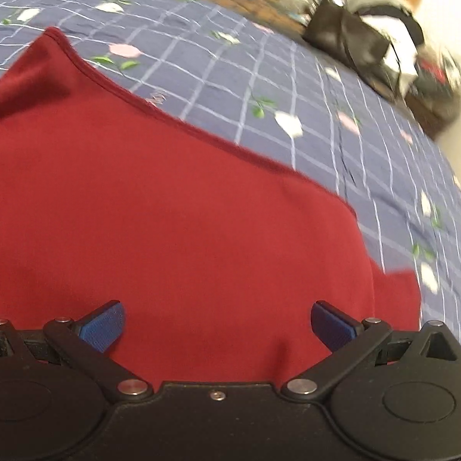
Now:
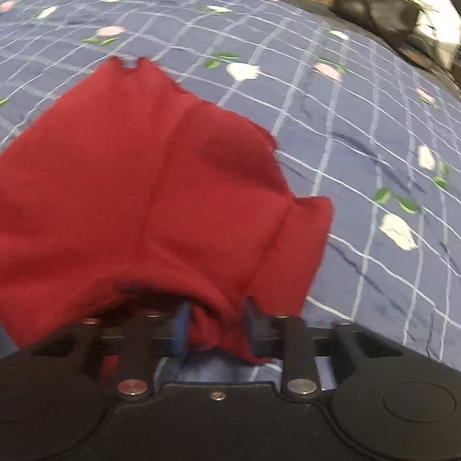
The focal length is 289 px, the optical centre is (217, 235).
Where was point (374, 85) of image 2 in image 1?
[380, 135]
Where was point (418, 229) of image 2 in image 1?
[436, 272]
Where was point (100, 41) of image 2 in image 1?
[119, 63]
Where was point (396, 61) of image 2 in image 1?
[379, 100]
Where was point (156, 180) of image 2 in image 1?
moved
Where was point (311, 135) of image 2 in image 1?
[362, 199]
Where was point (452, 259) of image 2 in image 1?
[454, 289]
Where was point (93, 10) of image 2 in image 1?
[91, 19]
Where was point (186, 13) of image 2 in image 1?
[206, 41]
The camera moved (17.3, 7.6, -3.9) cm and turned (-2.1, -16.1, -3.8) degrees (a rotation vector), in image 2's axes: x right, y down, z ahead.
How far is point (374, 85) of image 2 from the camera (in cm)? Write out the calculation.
Same point in image 1: (380, 135)
Lens distortion: too large to triangulate
Depth by eye ≈ 40.2 cm
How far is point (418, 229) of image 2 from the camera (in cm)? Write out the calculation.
Same point in image 1: (436, 272)
Lens distortion: too large to triangulate
Depth by eye ≈ 27.6 cm
